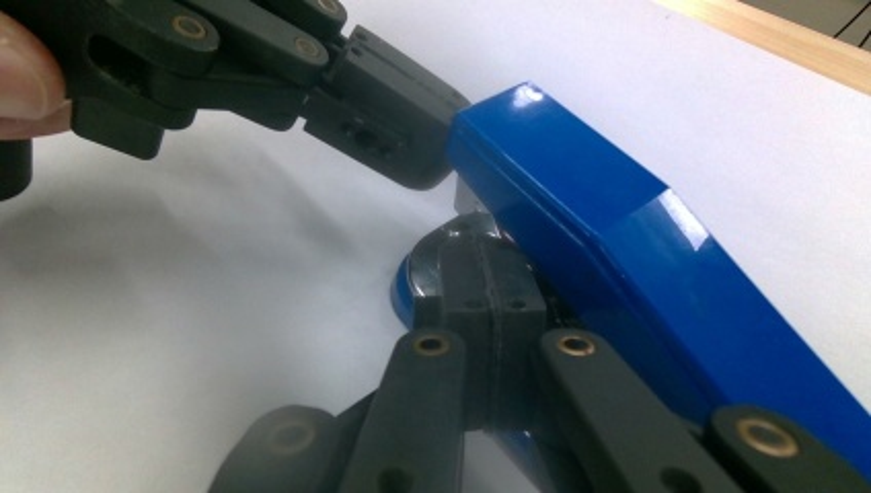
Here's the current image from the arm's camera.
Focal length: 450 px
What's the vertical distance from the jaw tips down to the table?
2.2 cm
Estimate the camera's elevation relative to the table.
11.5 cm
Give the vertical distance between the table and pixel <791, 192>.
0.0 cm
